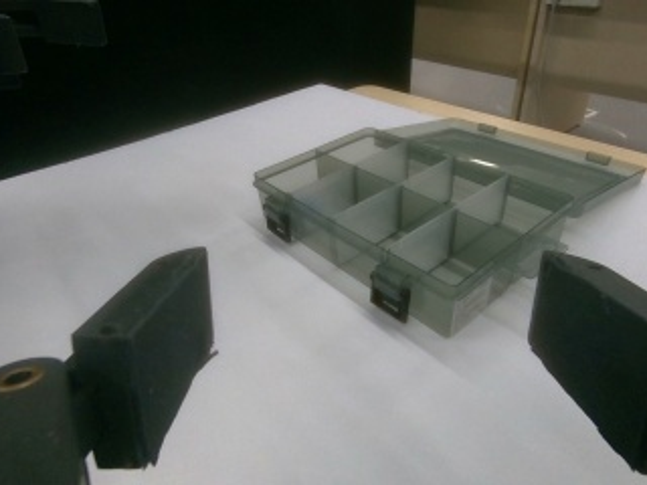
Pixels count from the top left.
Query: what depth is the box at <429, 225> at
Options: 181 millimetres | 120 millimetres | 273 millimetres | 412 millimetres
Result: 273 millimetres
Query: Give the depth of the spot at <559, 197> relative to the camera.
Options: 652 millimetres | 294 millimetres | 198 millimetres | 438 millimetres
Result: 294 millimetres
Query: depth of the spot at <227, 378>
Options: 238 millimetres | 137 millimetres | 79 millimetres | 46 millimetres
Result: 238 millimetres
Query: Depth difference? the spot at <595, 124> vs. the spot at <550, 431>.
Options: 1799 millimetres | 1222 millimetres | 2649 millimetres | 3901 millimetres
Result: 1799 millimetres
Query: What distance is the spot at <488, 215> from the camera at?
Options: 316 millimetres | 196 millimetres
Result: 316 millimetres
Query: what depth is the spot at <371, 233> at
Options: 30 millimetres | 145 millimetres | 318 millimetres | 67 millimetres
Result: 318 millimetres
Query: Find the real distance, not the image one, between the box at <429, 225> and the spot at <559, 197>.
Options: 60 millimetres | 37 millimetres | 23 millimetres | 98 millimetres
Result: 98 millimetres
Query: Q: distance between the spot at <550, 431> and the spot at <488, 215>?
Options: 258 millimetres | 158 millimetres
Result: 158 millimetres
